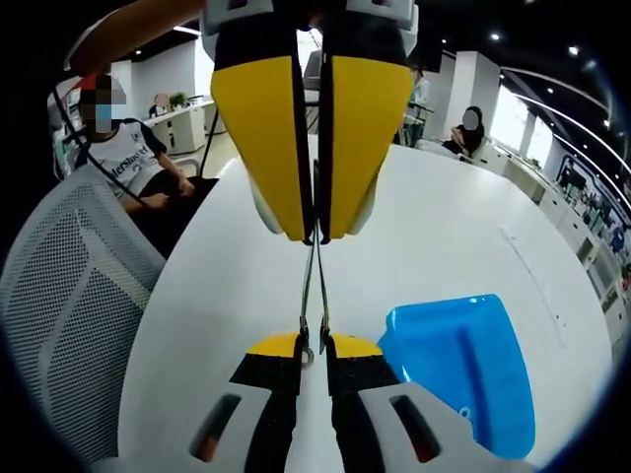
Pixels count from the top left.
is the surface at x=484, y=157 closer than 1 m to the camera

No.

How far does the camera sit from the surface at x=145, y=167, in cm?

56.8 cm.

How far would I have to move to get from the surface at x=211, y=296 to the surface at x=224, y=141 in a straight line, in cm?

368.5 cm.

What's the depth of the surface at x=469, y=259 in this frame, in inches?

9.6 in.

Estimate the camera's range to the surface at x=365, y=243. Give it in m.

0.251 m.

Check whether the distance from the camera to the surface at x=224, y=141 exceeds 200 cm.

Yes.

